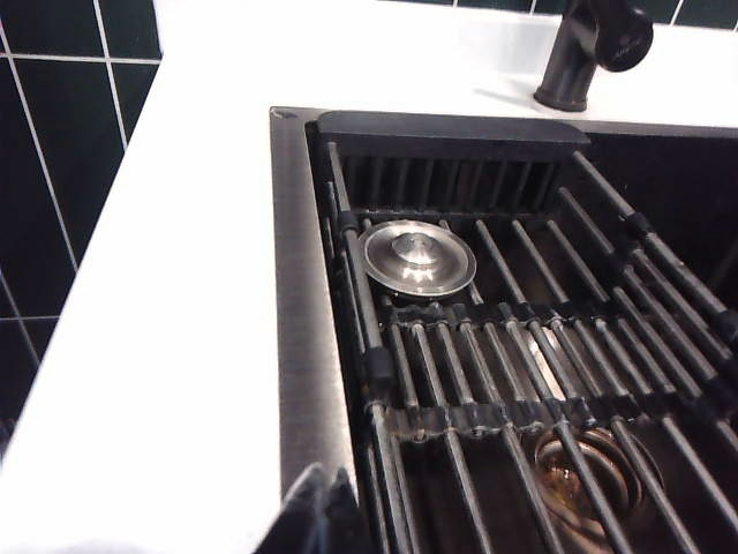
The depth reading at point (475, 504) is 24.1 cm.
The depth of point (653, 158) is 45.4 cm.
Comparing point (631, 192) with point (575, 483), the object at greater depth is point (631, 192).
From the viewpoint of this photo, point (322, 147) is 37.1 cm away.
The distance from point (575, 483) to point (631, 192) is 30.1 cm.
